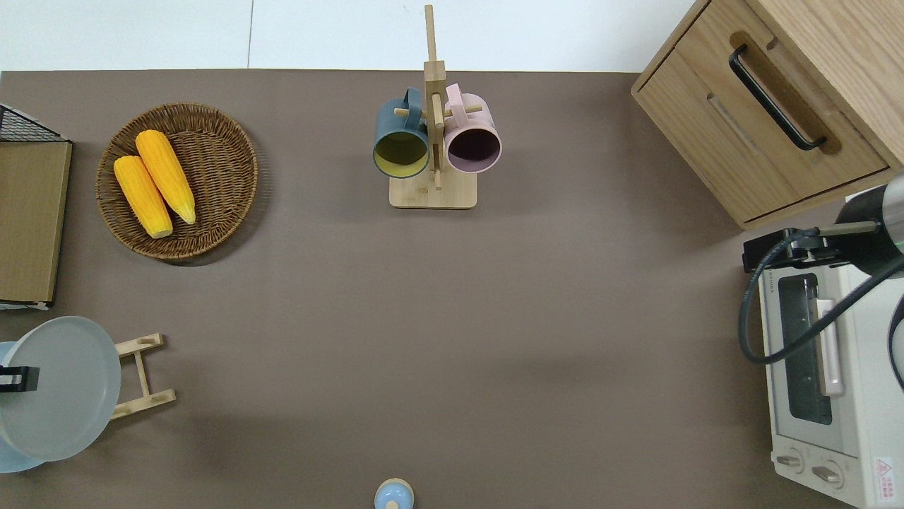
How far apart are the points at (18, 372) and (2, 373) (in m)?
0.046
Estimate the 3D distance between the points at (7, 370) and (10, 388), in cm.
4.2
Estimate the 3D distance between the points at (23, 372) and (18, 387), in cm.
1.6
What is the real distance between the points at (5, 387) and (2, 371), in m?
0.018
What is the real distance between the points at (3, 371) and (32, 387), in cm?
6.2
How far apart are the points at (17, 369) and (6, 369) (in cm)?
4.7
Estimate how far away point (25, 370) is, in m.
0.533
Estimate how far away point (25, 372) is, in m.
0.532
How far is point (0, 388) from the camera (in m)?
0.550
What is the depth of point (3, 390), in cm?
55.3
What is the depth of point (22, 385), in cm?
52.8
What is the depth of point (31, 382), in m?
0.596
